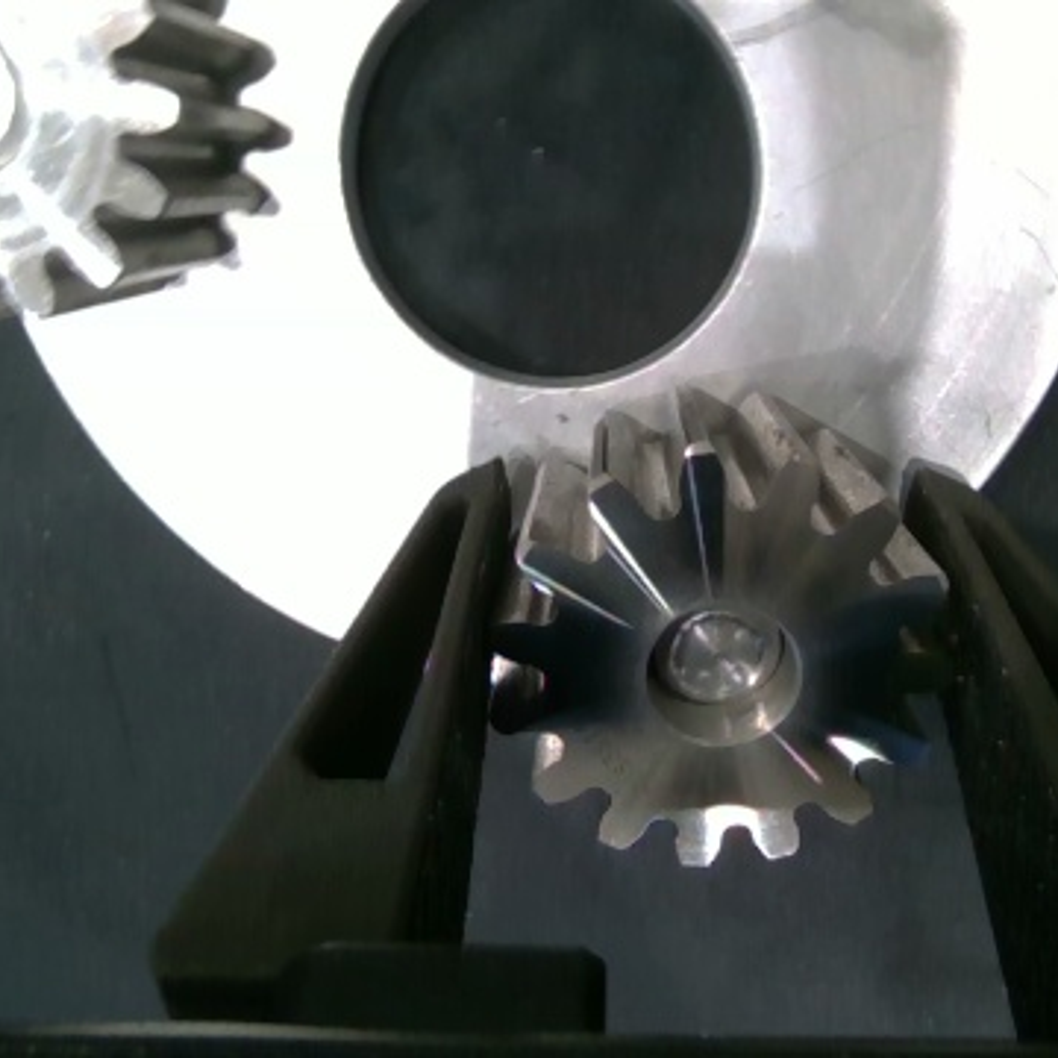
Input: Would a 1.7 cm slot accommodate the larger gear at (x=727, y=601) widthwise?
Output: no
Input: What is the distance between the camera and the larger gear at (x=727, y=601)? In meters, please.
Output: ~0.098 m
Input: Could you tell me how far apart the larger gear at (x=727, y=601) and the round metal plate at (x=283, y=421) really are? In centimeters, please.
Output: ~6.7 cm
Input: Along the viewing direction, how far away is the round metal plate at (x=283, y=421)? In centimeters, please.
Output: ~12.8 cm
